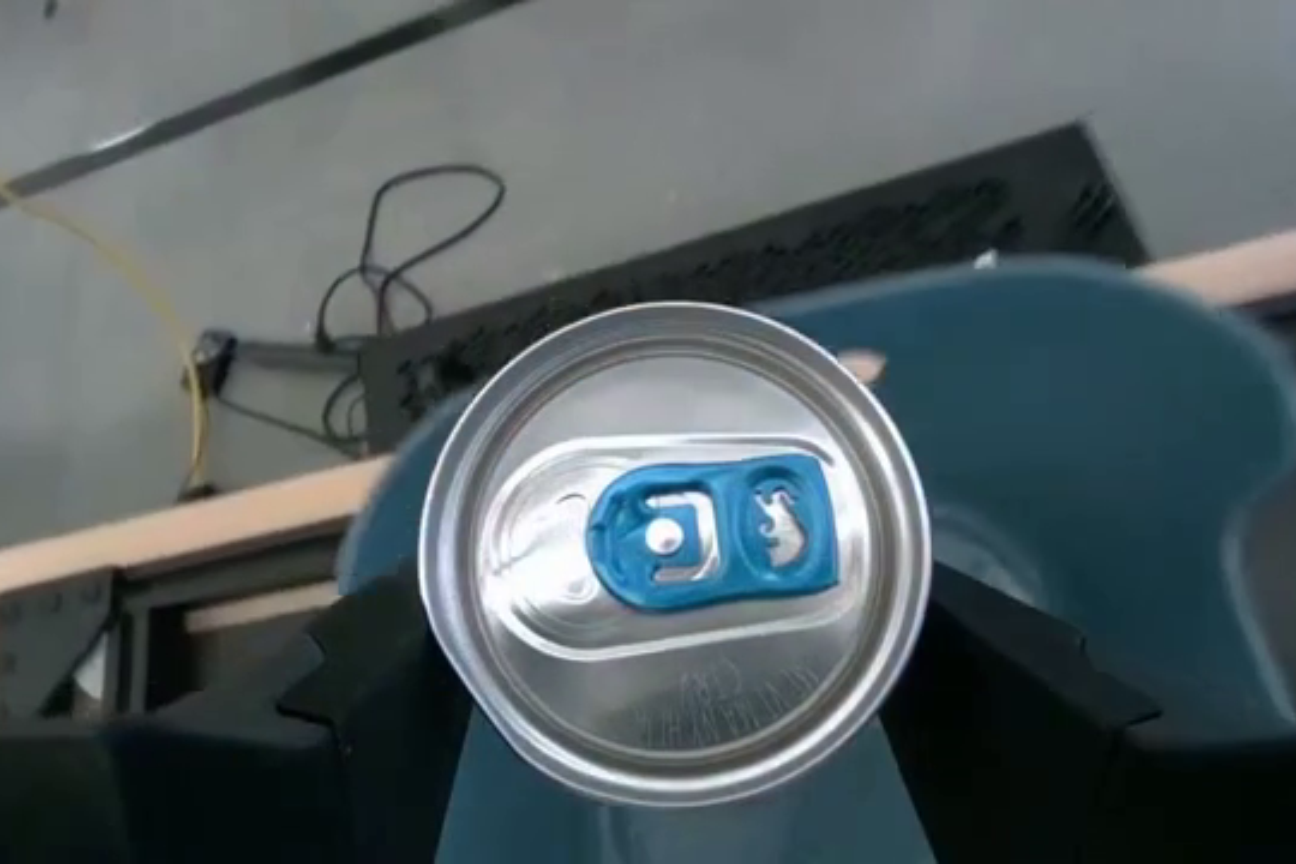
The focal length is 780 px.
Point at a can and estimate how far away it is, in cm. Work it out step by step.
Position in the image: (675, 550)
Opposite edges: (552, 334), (802, 772)
Apparent size = sqrt((802 - 552)**2 + (772 - 334)**2) = 504 px
Real size ~ 5.1 cm
Depth = focal length * real size / apparent size = 780 * 5.1 / 504 = 7.9 cm
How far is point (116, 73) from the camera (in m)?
1.864
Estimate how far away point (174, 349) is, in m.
1.537
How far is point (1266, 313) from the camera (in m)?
0.224
